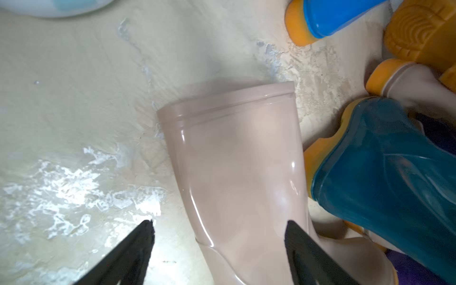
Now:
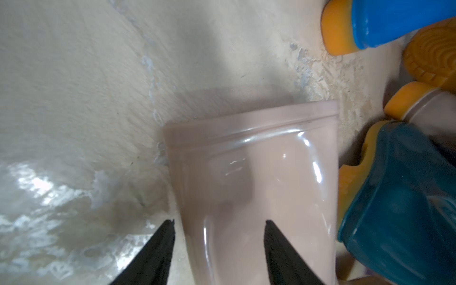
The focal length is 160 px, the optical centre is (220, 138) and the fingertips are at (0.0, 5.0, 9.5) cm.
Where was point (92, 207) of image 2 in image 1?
[117, 166]
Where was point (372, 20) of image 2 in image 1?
[319, 15]
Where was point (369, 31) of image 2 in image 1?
[318, 23]
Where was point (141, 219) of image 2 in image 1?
[149, 176]
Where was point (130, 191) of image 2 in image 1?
[140, 156]
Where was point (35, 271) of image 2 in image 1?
[87, 204]
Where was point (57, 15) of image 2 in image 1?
[89, 47]
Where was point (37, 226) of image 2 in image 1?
[87, 176]
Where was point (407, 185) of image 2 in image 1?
[370, 148]
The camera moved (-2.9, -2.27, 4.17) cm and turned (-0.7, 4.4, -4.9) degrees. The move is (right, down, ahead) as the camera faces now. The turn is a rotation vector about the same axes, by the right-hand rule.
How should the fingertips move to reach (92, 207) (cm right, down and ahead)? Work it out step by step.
In image 1: (117, 166)
Lens distortion: small
With the camera's turn undone = (117, 166) rotated by (0.7, -4.4, 4.9) degrees = (97, 156)
Disparity in y = 156 - 207 = -51 px
Pixels from centre = 156 - 138 = 18 px
Depth = (focal length * move down - pixels from centre * move ahead) / disparity = (160 * (-2.27) - 18 * 4.17) / (-51) = (-363.2 - 75.06) / (-51) = -438.26 / (-51) = 8.6 cm
Right of the camera: about -6.9 cm
Down from the camera: about 3.5 cm
Offset = (right, down, depth) - fingertips = (-6.9, 3.5, 8.6) - (0.0, 5.0, 9.5) = (-6.9, -1.5, -0.9) cm
Is that point where the fingertips would close? no
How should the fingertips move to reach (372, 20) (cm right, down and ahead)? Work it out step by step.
In image 1: (319, 15)
Lens distortion: small
With the camera's turn undone = (319, 15) rotated by (0.7, -4.4, 4.9) degrees = (313, 26)
Disparity in x = 313 - 372 = -59 px
Pixels from centre = 313 - 220 = 93 px
Depth = (focal length * move right - pixels from centre * move ahead) / disparity = (160 * (-2.9) - 93 * 4.17) / (-59) = (-464 - 387.81) / (-59) = -851.81 / (-59) = 14.4 cm
Right of the camera: about 13.8 cm
Down from the camera: about -10.0 cm
Offset = (right, down, depth) - fingertips = (13.8, -10.0, 14.4) - (0.0, 5.0, 9.5) = (13.8, -15.0, 4.9) cm
Is that point where the fingertips would close? no
